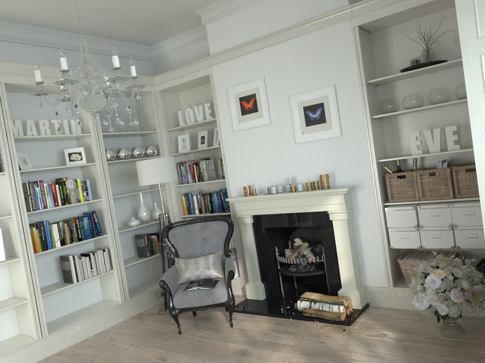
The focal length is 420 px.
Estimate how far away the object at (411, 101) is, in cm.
377.1
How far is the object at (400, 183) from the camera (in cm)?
389.0
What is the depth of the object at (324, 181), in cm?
408.1
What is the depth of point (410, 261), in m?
3.923
